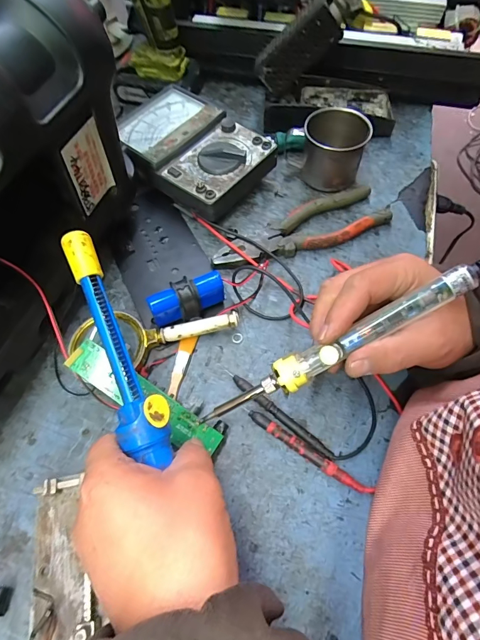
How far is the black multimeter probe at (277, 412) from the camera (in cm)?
30.8
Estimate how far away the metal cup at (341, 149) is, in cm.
40.9
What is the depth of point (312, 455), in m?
0.287
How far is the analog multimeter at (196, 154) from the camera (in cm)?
41.6
